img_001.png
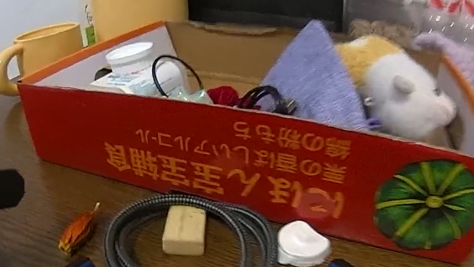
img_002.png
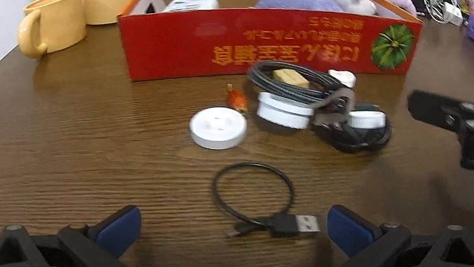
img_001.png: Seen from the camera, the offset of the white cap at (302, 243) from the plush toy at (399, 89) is 6.7 centimeters to the left, 8.8 centimeters down and 1.4 centimeters back.
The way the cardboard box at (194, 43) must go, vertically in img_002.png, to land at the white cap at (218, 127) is down.
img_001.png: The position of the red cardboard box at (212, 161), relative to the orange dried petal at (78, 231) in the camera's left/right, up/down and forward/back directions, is 7.5 centimeters to the right, 3.9 centimeters up and 0.7 centimeters forward.
